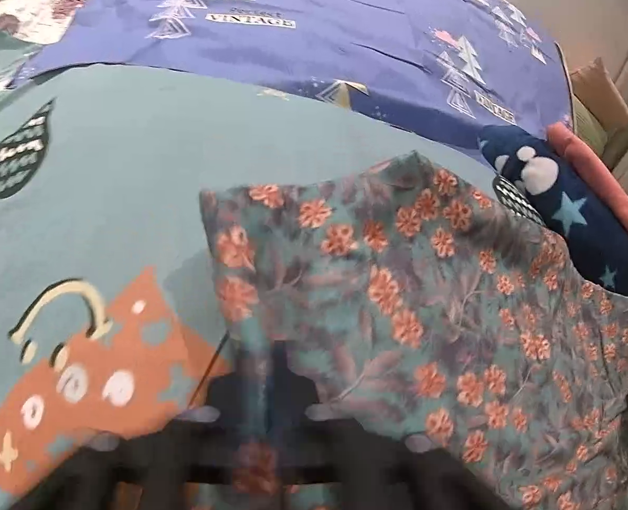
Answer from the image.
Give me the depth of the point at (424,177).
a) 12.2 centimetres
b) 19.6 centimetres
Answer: b
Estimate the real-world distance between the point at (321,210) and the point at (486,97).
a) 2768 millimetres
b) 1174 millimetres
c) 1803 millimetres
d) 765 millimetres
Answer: d
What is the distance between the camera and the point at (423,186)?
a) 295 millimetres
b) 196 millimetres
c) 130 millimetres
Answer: b
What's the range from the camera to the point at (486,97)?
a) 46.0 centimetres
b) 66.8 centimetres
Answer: b
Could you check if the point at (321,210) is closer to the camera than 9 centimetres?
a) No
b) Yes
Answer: a
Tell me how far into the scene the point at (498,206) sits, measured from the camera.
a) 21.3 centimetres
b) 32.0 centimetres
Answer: a
